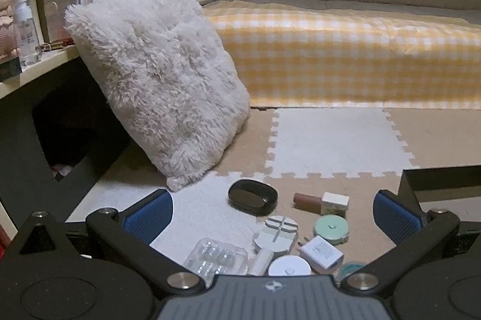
When the white charger seen at (x=321, y=252) and the black oval case seen at (x=252, y=196) are compared by camera distance, the farther is the black oval case.
From one end to the other, the black oval case seen at (x=252, y=196) is roughly 3 inches.
A string stretched from the white round disc seen at (x=289, y=267) to the black open box seen at (x=473, y=178) would measure 13 inches.
The black oval case seen at (x=252, y=196) measures 2 inches across.
The photo places the white cap seen at (x=336, y=202) at a depth of 17 inches.
When the white round disc seen at (x=289, y=267) and the black open box seen at (x=473, y=178) are compared by camera distance, the farther is the black open box.
Of the fluffy white pillow seen at (x=159, y=77) and the green round tape measure seen at (x=331, y=229), the one sitting further away is the fluffy white pillow.
